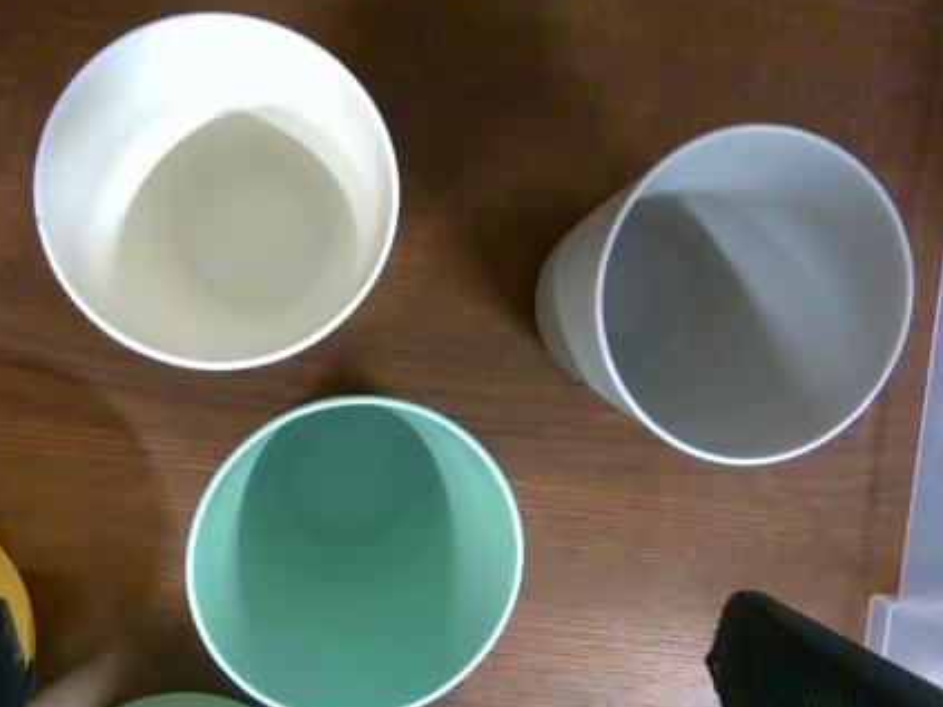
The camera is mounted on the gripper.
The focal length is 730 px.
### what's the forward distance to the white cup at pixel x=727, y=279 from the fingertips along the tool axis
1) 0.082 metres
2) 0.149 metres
2)

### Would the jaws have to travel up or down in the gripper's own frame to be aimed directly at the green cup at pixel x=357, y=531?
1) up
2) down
2)

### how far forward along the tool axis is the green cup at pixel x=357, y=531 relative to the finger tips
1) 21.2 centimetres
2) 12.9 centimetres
2)

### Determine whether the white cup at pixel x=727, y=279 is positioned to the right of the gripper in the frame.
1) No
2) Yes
2)

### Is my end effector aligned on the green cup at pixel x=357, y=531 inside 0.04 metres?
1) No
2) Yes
1)

